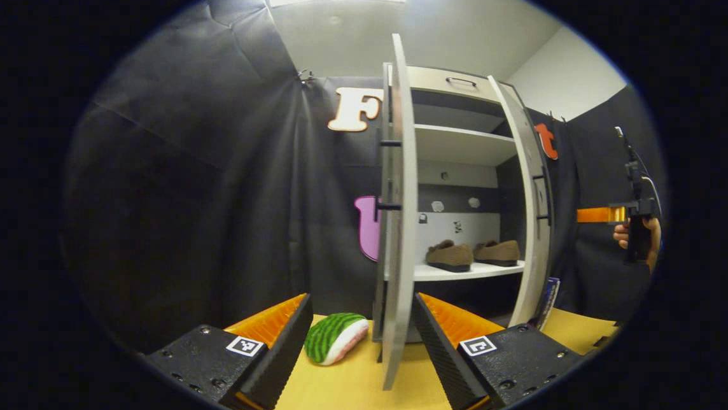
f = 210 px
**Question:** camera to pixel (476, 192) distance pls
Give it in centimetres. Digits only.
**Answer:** 74.0

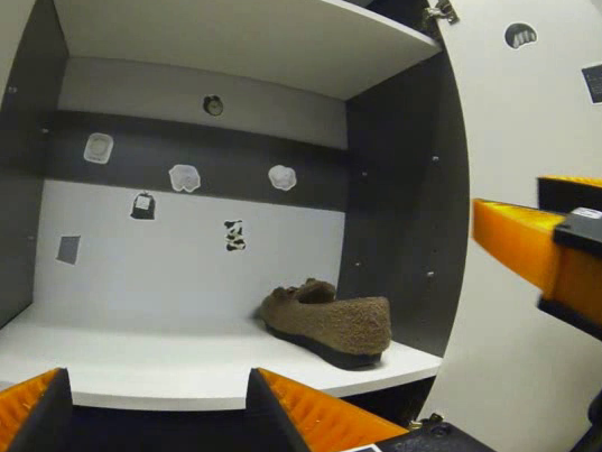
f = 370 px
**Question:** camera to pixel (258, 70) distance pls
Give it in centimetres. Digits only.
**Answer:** 52.3

